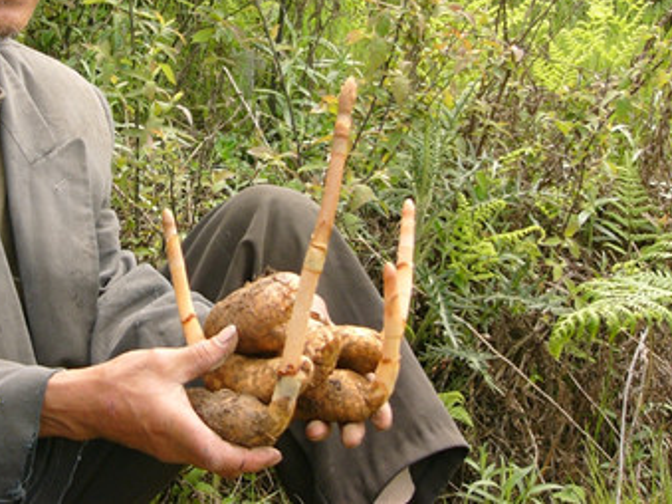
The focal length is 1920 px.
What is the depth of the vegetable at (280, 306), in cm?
144.0
